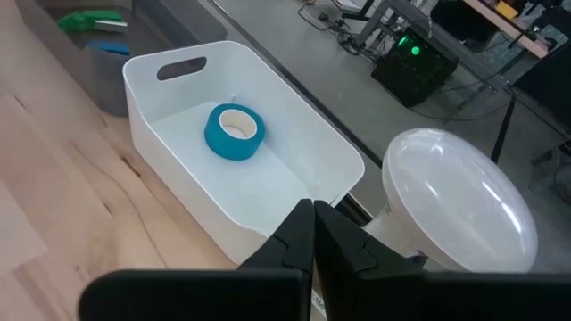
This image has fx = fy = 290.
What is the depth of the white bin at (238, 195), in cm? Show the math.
Physical size ≈ 15.1 cm
Opposite edges: (168, 187), (286, 85)
Size in the image = √((286 - 168)² + (187 - 85)²) = 156 px
Distance from the camera = focal length × physical size / size in the image = 290 × 15.1 / 156 = 28.1 cm
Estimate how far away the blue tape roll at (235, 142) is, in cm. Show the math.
Physical size ≈ 6.0 cm
Opposite edges: (207, 118), (259, 144)
Size in the image = √((259 - 207)² + (144 - 118)²) = 58 px
Distance from the camera = focal length × physical size / size in the image = 290 × 6.0 / 58 = 30.0 cm
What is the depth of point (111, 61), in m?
0.237
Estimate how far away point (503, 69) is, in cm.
241.5
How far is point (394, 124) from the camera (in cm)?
228.1
